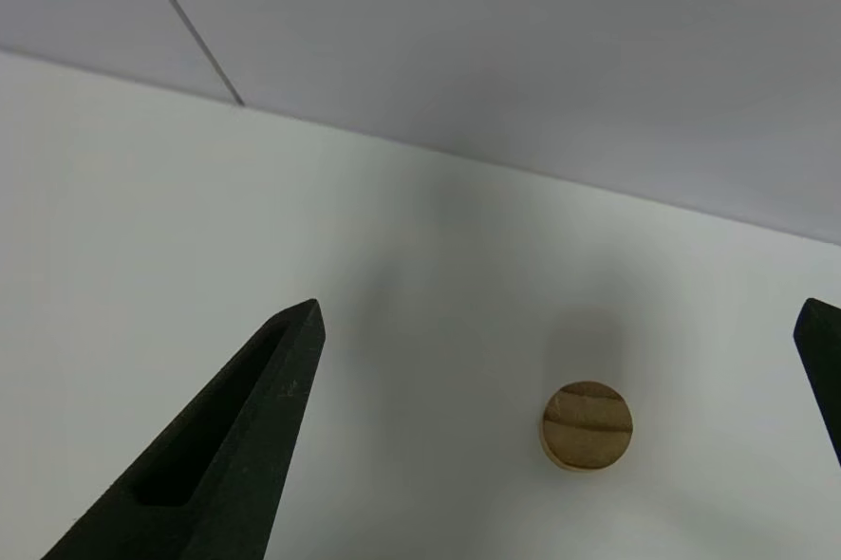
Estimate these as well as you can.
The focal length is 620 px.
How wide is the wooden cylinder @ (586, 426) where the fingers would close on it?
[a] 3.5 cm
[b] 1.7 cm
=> a
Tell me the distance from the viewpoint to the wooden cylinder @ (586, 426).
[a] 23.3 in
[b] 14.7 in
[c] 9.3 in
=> c
